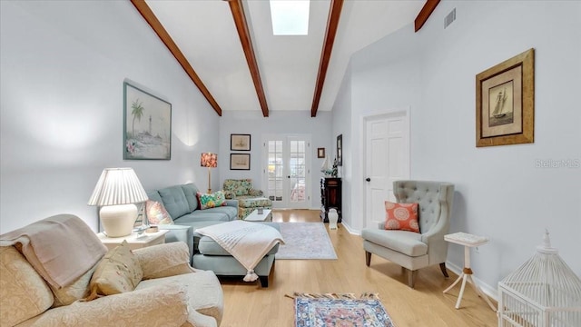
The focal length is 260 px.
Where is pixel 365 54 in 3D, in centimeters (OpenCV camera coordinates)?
(123, -178, 424)

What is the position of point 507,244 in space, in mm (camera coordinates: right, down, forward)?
(1847, 690, 2197)

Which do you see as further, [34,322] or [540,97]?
[540,97]

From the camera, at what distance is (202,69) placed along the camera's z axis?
16.1 ft

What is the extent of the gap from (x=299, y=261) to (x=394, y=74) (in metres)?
3.02

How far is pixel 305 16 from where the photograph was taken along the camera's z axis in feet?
12.6

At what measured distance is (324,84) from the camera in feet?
18.2

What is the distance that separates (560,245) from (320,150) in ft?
17.4

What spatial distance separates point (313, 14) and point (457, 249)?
350 centimetres

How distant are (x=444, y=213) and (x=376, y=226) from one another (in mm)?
1674

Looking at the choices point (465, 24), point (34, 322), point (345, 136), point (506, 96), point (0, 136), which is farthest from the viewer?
point (345, 136)

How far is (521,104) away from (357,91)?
2518 millimetres

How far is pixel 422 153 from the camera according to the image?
3.54m

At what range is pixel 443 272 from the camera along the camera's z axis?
2.74 meters

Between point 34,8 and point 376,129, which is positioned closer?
point 34,8

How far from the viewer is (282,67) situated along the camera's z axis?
500cm

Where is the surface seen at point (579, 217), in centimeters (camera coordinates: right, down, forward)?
(186, 35, 167)

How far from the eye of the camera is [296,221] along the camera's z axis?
548 centimetres

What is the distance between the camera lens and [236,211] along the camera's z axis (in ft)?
14.8

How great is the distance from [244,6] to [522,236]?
393cm

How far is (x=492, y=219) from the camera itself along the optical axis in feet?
7.78

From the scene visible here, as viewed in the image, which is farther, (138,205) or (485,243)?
(138,205)

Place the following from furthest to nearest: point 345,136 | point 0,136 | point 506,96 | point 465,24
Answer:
point 345,136 → point 465,24 → point 506,96 → point 0,136
